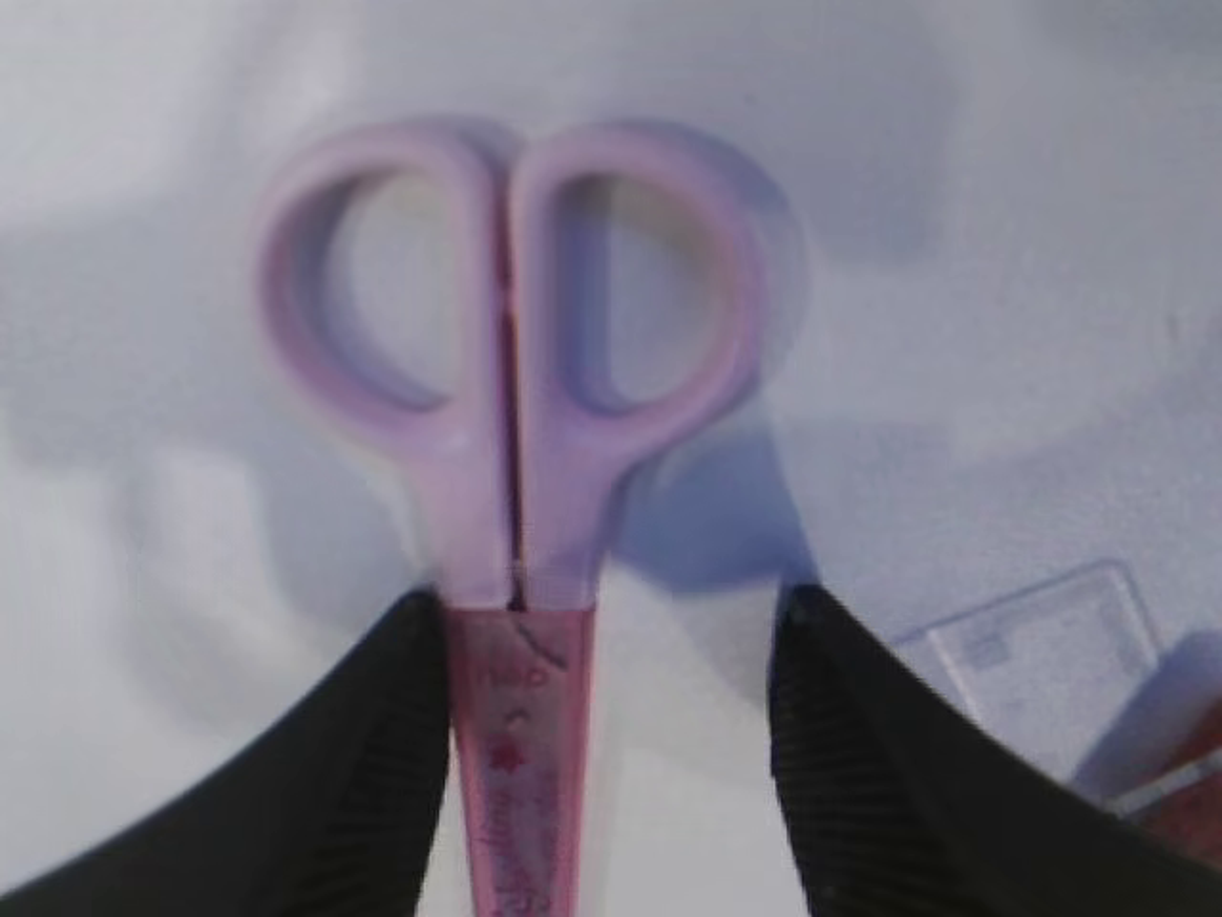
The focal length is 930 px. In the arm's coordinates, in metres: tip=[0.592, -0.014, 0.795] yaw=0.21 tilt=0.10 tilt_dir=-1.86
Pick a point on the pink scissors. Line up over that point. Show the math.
Pink scissors: pixel (510, 400)
Where the gripper would land: (605, 618)
Offset right in the picture ≈ -0.012 m
Offset up in the picture ≈ 0.032 m
Picture right, in the arm's axes = (cos(yaw), sin(yaw)) = (cos(0.21), sin(0.21)) = (0.978, 0.208)
Picture up, in the arm's axes = (-sin(yaw), cos(yaw)) = (-0.208, 0.978)
Move = offset right × picture right + offset up × picture up = -0.012 × (0.978, 0.208) + 0.032 × (-0.208, 0.978) = (-0.018, 0.029) m
Target = tip + move = (0.592, -0.014) + (-0.018, 0.029) = (0.574, 0.015) m
Length of the move = √((-0.018)² + 0.029²) = 0.034 m
Already lined up (within 0.02 m)? 0.034 ≥ 0.02, so no
